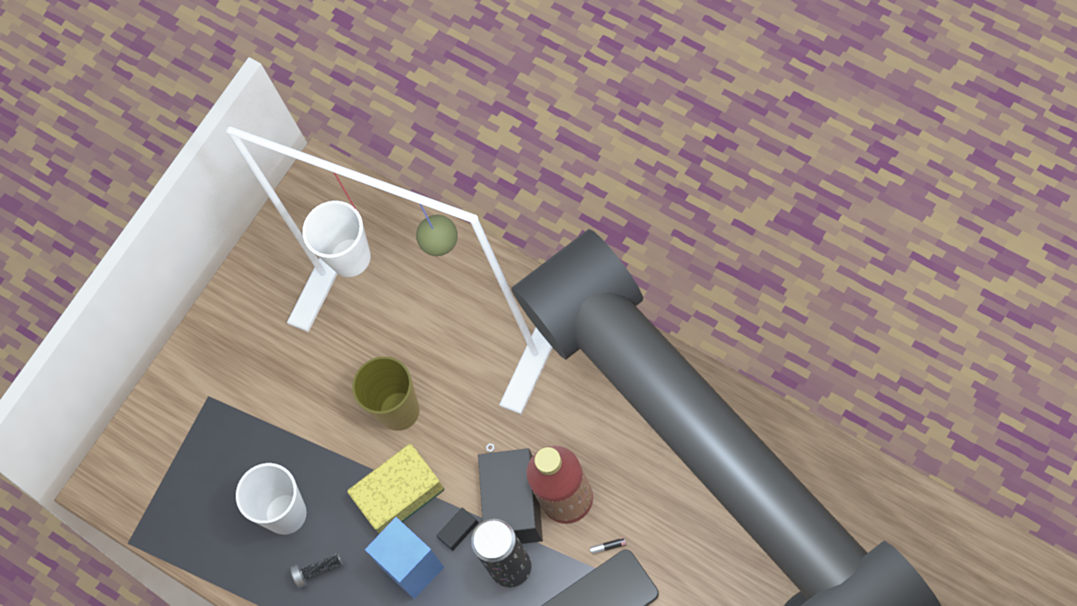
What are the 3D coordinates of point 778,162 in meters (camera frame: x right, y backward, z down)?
(0.418, -3.927, -0.244)

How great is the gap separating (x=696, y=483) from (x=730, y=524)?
2.67 inches

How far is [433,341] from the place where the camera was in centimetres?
294.1

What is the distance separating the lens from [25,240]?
4.101 m

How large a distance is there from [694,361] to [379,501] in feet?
1.431

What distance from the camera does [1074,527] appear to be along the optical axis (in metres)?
3.618

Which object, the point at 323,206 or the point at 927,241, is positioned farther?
the point at 927,241

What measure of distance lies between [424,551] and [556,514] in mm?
171

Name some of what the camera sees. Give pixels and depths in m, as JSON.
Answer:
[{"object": "battery", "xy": [608, 545], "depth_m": 2.795}, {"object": "block", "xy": [457, 529], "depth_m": 2.826}]

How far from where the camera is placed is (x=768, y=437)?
2.825 m

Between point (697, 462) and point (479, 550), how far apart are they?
43.6 centimetres

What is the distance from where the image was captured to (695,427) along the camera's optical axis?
2346mm

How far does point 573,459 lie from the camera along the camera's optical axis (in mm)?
2724

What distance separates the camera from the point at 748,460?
2317 mm

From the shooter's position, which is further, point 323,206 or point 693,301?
point 693,301

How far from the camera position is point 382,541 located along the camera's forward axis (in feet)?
9.059

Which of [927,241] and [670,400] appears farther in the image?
[927,241]

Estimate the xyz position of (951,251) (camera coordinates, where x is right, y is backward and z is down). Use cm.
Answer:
(69.7, -381.9, -8.6)
